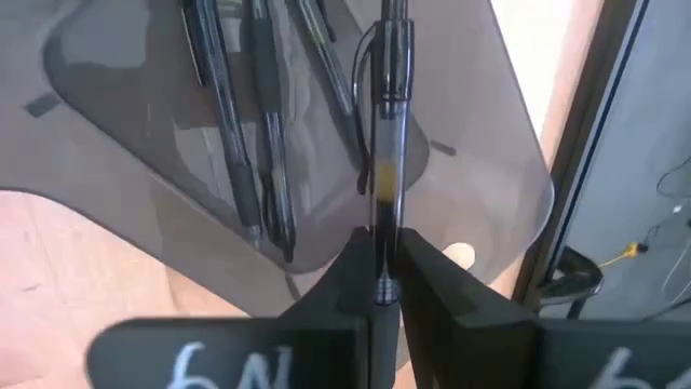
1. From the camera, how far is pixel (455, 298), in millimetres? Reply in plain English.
Measured from the camera, pixel (455, 298) is 65 millimetres away.
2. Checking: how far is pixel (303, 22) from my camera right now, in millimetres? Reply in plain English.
Pixel (303, 22) has a depth from the camera of 165 millimetres.
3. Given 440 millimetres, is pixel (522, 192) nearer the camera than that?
Yes.
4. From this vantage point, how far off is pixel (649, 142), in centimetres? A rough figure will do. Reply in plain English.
Pixel (649, 142) lies at roughly 32 centimetres from the camera.
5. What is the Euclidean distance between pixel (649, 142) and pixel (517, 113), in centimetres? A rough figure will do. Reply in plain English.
Pixel (649, 142) and pixel (517, 113) sit about 17 centimetres from each other.
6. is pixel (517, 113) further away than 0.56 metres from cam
No.
